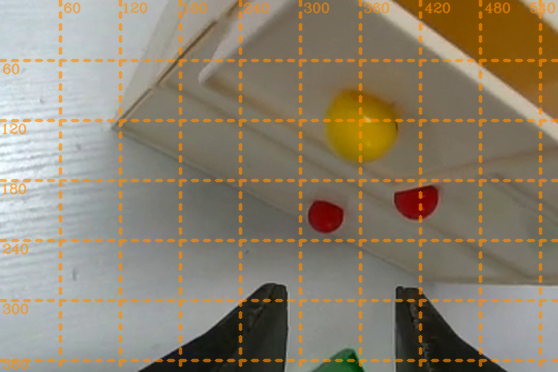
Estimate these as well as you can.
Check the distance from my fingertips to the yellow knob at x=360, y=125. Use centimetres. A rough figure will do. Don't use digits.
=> Four centimetres.
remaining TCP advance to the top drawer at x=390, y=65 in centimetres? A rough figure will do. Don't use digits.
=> Four centimetres.
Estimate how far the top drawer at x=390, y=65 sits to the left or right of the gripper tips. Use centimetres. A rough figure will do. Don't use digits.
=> Right: one centimetre.
